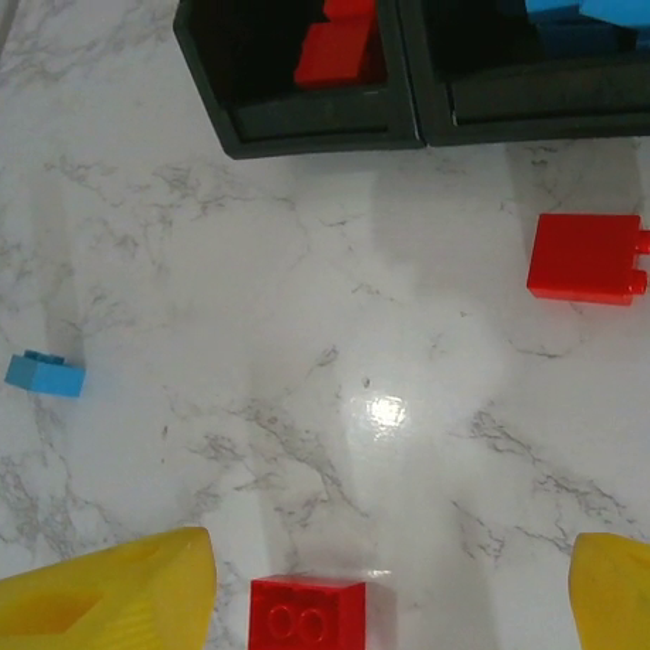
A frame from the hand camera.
In standard image coordinates, where y grows downward, which of the small blue lego at (41, 374) or the red lego at (585, 254) has the smaller y value?

the red lego

If this photo were flipped top to bottom, would the red lego at (585, 254) appear to the left or right of the small blue lego at (41, 374)?

right

If the gripper moved sideways into the small blue lego at (41, 374), which side of the gripper, right or left, would trail behind the contact, as the camera sees it?

right

Would the small blue lego at (41, 374) need a longer hook than the red lego at (585, 254) to pull it in to the camera?

yes

For someone looking through this camera's viewfinder, is the red lego at (585, 254) on their left or right?

right

